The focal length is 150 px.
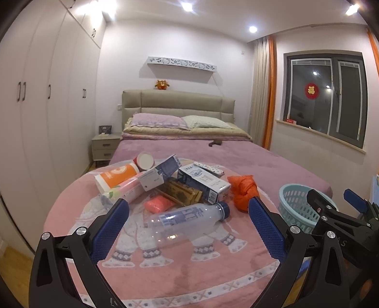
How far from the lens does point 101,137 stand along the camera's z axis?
194.7 centimetres

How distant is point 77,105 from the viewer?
4.393ft

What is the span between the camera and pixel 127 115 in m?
2.017

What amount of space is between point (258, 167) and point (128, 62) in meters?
2.380

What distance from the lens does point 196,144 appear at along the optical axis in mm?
1593

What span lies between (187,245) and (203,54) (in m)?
2.789

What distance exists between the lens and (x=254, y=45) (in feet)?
7.611

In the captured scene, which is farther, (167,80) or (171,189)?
(167,80)

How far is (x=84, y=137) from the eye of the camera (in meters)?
1.674

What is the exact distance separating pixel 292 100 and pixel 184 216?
259.9 centimetres

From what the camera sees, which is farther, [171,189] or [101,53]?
[101,53]

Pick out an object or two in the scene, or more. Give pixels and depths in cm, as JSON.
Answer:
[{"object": "pink packet", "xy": [159, 205], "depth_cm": 29.0}, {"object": "white milk carton", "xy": [203, 182], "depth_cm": 33.4}, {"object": "dark blue box", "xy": [159, 171], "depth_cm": 30.7}, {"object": "crumpled orange bag", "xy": [243, 191], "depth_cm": 30.9}, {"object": "nightstand", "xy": [103, 148], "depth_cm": 191.3}, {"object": "pink blanket", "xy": [179, 282], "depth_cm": 15.1}]

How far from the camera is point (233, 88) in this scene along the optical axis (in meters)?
2.574

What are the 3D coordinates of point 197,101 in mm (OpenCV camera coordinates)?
(135, -843, 2300)

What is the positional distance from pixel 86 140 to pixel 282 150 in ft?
9.880

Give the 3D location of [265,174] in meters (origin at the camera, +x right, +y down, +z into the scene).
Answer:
(0.551, 0.148, 0.970)

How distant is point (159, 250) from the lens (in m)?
0.207
